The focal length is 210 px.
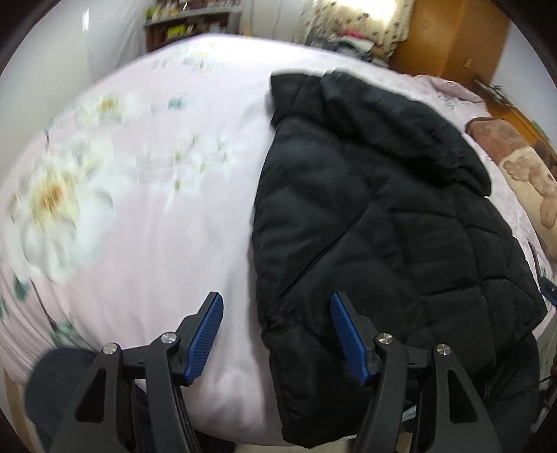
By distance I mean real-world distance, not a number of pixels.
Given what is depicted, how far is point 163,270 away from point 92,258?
6.8 centimetres

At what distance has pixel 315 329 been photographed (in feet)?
0.378

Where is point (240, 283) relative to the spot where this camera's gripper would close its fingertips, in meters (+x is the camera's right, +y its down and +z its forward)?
(-0.025, -0.003, 0.023)

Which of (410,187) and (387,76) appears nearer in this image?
(410,187)

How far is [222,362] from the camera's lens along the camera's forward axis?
12.6 centimetres

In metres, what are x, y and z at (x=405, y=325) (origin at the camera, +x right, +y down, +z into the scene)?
(0.097, 0.063, 0.129)

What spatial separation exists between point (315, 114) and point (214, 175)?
0.155 meters

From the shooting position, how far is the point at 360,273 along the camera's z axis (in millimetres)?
135

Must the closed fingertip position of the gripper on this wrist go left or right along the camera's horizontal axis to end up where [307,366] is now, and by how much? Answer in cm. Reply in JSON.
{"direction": "right", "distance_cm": 1.8}

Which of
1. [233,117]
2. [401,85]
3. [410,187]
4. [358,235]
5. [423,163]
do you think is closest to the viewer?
[358,235]

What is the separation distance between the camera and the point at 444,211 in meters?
0.190

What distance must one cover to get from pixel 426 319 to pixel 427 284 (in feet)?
0.104

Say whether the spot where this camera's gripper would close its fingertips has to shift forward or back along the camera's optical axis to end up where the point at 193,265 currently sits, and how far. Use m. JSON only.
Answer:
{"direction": "forward", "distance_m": 0.022}

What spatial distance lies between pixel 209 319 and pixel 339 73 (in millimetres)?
360

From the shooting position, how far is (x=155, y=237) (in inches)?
6.12

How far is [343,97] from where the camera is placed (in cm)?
24.3

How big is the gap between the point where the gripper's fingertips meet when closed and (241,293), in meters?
0.031

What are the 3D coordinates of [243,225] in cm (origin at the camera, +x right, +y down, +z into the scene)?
(-2.6, -1.2, 17.8)

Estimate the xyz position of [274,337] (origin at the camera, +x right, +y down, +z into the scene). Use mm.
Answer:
(0, 57, 116)

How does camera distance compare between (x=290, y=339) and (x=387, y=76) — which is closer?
(x=290, y=339)

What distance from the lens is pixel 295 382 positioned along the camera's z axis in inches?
4.00

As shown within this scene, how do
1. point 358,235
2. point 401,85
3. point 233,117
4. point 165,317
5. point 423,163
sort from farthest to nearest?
point 401,85
point 233,117
point 423,163
point 358,235
point 165,317

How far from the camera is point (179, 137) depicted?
22.4 centimetres

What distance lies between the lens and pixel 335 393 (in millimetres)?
95

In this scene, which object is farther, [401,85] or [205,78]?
[401,85]

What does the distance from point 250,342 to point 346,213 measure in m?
0.118

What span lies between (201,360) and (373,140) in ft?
0.945
